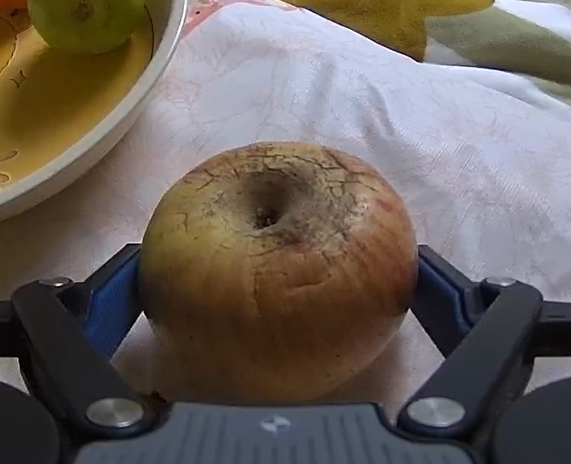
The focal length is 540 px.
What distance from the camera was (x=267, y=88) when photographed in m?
0.23

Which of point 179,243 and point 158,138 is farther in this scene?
point 158,138

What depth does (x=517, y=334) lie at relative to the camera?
79 millimetres

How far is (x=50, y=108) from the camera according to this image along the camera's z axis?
0.716 ft

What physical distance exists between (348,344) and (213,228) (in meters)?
0.04

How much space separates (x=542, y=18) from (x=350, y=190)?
494 mm

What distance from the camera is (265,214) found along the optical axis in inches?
4.81

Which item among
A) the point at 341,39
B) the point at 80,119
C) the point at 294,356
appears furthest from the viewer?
the point at 341,39

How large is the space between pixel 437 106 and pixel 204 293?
0.498ft

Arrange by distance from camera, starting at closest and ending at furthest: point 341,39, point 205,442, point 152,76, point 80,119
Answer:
point 205,442 < point 152,76 < point 80,119 < point 341,39

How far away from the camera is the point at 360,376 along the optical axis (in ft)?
0.51

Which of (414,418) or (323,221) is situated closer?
(414,418)

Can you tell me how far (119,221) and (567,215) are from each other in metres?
0.17

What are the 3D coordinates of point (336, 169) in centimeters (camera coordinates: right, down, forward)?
(1.2, -1.4, 12.6)

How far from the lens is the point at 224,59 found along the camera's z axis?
234 millimetres

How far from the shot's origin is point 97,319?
105 mm

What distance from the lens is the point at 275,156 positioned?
0.13 metres

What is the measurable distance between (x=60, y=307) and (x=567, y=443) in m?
0.08

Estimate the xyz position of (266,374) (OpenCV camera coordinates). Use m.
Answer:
(-0.004, 0.031, 0.114)

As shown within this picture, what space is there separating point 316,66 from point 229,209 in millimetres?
131

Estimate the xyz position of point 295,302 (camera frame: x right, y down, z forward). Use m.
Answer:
(0.002, 0.014, 0.108)

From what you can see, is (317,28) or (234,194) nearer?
(234,194)

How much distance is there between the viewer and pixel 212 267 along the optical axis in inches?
4.38
